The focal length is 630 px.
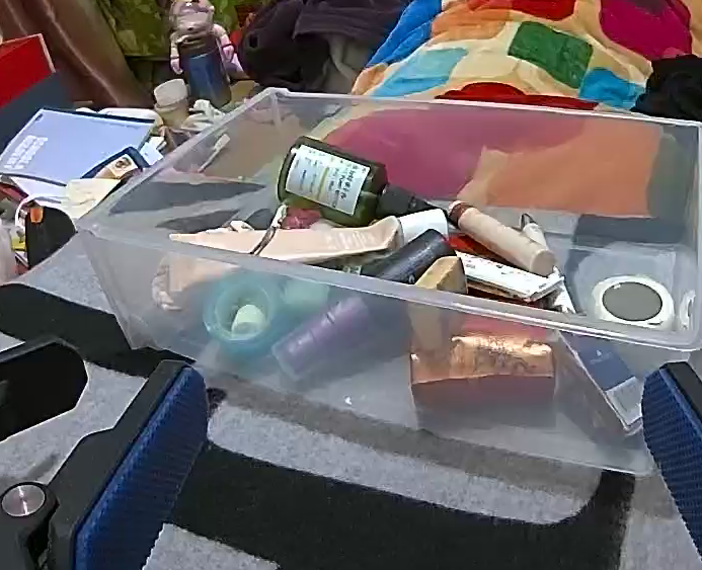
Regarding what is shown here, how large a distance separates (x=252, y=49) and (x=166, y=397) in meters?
1.051

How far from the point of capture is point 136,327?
0.991 feet

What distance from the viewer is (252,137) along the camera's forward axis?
0.360m

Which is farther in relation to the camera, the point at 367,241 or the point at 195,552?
the point at 367,241

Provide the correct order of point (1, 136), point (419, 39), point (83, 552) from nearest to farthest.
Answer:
1. point (83, 552)
2. point (419, 39)
3. point (1, 136)

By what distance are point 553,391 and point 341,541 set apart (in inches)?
3.51

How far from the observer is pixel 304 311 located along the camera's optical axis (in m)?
0.225

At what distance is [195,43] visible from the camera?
115.9 cm

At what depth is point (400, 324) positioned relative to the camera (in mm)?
205

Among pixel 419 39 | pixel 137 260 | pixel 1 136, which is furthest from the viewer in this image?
pixel 1 136

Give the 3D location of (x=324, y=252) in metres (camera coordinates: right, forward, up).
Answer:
(-0.013, 0.311, 0.016)

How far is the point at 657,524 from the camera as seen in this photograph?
186 mm

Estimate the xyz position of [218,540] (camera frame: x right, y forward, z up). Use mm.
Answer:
(-50, 213, -94)

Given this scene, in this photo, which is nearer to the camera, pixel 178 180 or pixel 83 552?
pixel 83 552

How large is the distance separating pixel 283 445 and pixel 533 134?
19.4 cm

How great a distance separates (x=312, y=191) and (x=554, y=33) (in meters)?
0.543

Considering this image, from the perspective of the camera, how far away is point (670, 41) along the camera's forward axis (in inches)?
27.92

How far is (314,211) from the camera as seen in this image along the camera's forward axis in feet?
1.140

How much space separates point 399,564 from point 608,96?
2.143ft

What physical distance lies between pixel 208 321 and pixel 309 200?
110mm

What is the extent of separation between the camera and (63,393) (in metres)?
0.137

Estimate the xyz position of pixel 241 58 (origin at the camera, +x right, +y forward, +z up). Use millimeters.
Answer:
(-207, 1080, 408)

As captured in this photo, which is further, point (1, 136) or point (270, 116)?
point (1, 136)
